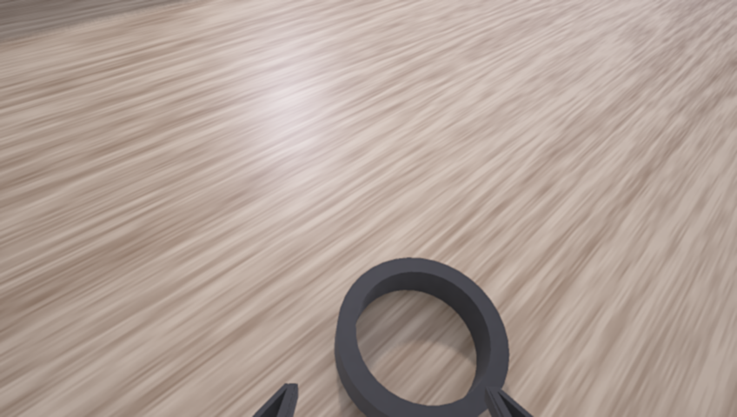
Question: If I'm looking through this camera, how far away is point (42, 222)?
Answer: ~10.2 in

Question: What depth does the camera see point (561, 127) at?
Answer: ~16.0 in

Question: I need to know which is nearer the camera, point (207, 327) or point (640, 36).
Answer: point (207, 327)

Question: Need depth of point (315, 319) from the camera.
Answer: ~9.5 in

Question: Quick one: depth of point (490, 340)?
Answer: ~8.7 in

Question: camera to point (630, 223) distance pls
Answer: ~12.9 in

